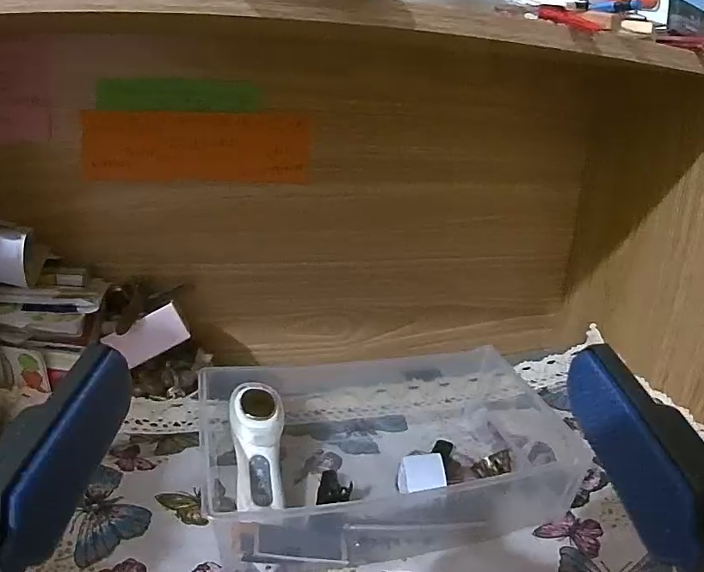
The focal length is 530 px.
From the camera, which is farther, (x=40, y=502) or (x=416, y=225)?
(x=416, y=225)

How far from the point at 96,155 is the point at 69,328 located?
0.160 meters

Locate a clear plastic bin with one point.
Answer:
(393,521)

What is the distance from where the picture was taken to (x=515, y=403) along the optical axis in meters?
0.424

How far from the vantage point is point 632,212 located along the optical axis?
48.4 centimetres

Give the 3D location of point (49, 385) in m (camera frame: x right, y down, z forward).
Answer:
(-0.235, 0.087, 0.364)

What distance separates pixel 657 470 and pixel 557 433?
0.314 meters

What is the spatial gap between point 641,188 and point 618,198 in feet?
0.118

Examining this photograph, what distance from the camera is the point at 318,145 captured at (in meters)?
0.465

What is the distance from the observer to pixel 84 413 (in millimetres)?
87

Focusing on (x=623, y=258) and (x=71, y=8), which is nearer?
(x=71, y=8)

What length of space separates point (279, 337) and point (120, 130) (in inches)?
9.97

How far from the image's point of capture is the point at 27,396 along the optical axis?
35.5cm

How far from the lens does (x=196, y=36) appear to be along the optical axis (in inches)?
15.52

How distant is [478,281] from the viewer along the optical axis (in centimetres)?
57.4

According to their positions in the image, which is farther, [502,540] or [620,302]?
[620,302]

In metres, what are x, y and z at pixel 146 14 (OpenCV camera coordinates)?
(-0.095, -0.121, 0.205)

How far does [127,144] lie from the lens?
0.417 m
